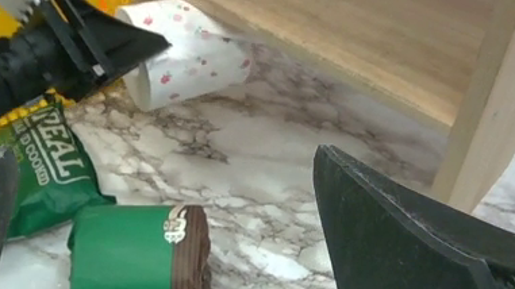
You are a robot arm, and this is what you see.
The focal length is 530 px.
In normalised coordinates running from -1 at the right edge to +1 at the left edge, is the green package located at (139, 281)'s horizontal coordinate positive or negative? Answer: positive
Which of the green package or the roll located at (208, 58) would a wiper moving downward from the image's top border reach sooner? Answer: the roll
